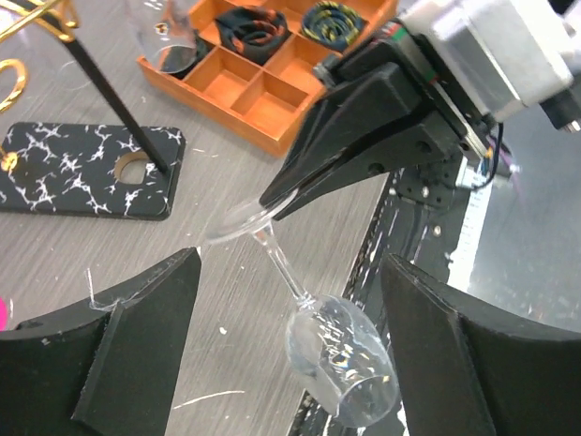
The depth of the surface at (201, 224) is 49.1 centimeters.
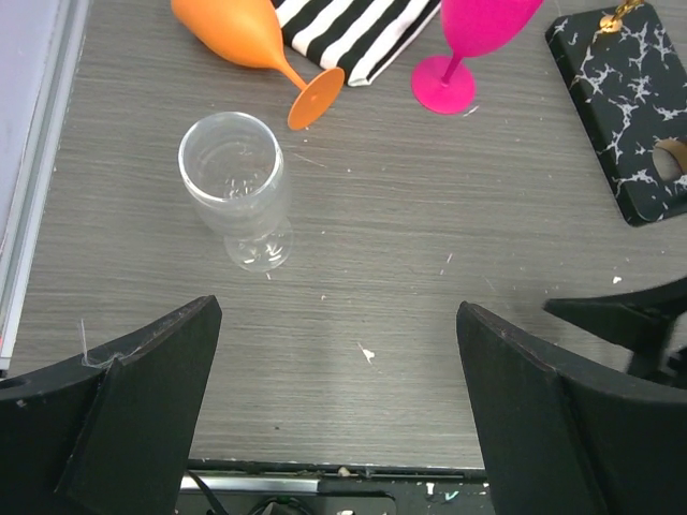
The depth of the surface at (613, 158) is 45.5 centimeters.
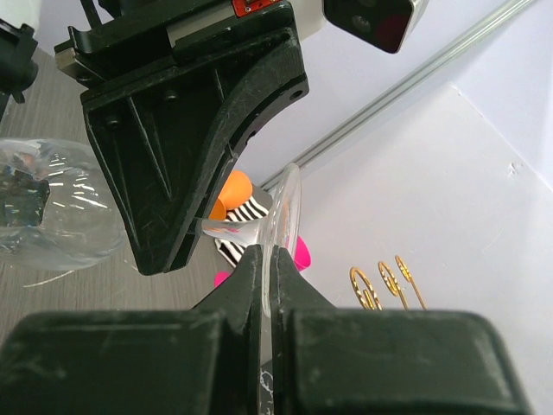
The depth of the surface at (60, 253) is 16.1 centimeters.
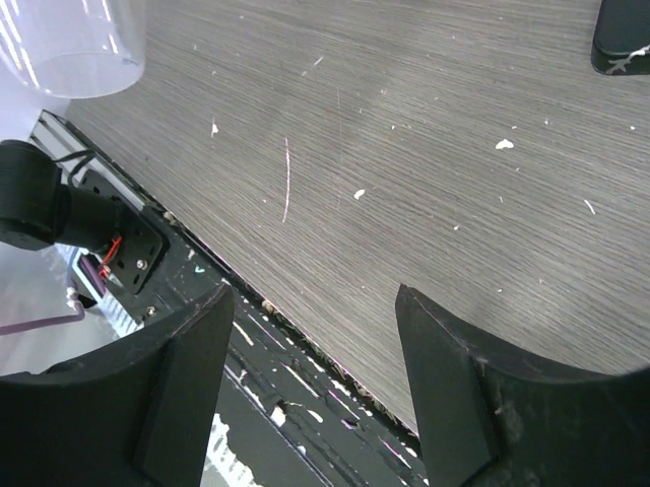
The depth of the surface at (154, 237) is 41.2 centimeters.
